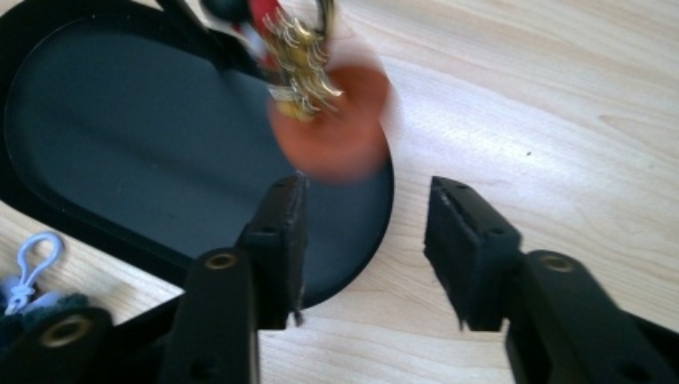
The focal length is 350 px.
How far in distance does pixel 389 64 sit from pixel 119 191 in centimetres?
20.9

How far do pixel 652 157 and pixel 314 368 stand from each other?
0.257 meters

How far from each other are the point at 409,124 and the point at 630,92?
145 mm

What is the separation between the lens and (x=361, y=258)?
0.228m

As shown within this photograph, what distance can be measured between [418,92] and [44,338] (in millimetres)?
228

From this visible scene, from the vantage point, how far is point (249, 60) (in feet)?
0.800

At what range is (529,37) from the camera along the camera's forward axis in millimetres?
235

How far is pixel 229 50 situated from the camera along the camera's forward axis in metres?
0.240

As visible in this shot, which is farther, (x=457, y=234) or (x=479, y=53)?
(x=479, y=53)

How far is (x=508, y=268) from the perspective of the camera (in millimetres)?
73

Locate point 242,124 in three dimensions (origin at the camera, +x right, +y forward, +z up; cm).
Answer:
(-6.6, 24.0, 4.7)

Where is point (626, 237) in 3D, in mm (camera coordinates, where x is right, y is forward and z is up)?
(182, 218, -29)

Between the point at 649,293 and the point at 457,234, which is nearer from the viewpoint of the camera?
the point at 457,234

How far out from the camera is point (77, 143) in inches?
9.79

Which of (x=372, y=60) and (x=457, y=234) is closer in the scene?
(x=457, y=234)

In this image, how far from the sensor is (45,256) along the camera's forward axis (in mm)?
248

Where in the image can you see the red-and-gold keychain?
(321, 88)

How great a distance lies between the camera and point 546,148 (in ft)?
0.745
